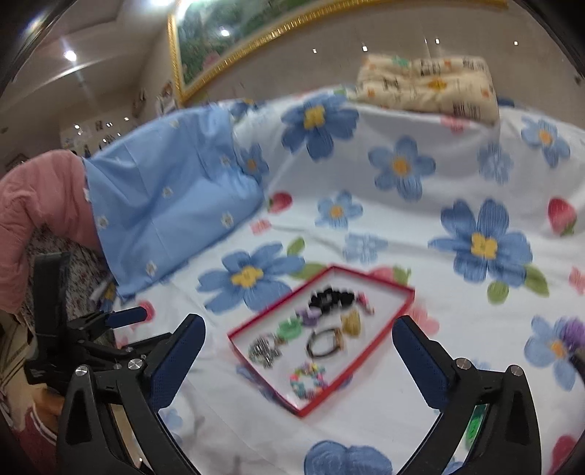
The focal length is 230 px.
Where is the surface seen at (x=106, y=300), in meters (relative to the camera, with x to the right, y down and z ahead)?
(-0.706, 0.183, 0.596)

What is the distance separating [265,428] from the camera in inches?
7.95

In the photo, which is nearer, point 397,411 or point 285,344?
point 397,411

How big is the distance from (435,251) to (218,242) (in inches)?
25.87

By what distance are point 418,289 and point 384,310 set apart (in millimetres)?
84

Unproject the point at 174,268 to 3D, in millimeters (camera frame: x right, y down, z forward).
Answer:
(-398, 57, 651)

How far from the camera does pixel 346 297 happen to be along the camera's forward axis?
0.41 metres

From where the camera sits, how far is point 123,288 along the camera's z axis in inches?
21.78

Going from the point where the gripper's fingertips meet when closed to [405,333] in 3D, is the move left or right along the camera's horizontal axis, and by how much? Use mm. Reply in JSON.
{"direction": "right", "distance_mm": 50}

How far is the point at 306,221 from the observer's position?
27.24 inches

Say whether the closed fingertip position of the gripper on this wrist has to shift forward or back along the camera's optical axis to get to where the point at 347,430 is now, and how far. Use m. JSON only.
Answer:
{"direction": "forward", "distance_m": 0.072}

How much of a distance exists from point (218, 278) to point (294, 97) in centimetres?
72.4

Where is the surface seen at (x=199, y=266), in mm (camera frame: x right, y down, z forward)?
(-302, 49, 647)

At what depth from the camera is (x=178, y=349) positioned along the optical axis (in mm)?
78

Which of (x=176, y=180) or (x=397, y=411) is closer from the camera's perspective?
(x=397, y=411)

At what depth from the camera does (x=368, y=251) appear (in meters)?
0.53

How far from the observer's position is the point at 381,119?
496 millimetres

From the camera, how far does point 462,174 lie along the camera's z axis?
1.432ft

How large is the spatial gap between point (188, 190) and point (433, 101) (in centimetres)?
90.4

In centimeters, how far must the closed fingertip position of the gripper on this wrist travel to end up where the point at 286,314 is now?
31.4

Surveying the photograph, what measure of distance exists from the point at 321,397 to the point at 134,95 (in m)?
3.62

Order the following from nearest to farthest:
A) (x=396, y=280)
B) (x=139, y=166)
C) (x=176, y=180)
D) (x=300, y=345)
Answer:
(x=300, y=345), (x=396, y=280), (x=139, y=166), (x=176, y=180)

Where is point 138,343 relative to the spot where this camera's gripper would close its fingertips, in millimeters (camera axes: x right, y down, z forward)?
(-127, 37, 5)

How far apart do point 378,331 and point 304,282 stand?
0.690 ft

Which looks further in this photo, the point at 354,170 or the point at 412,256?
the point at 354,170

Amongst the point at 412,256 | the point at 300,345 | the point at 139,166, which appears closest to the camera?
the point at 300,345

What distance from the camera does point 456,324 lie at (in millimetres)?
288
